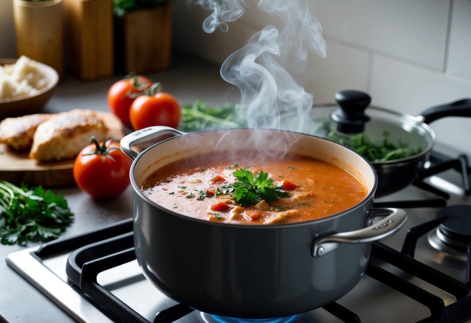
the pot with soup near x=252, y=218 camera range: 85.2cm
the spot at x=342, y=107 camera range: 107.7cm
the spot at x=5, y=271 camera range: 94.5cm
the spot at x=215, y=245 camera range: 77.4cm
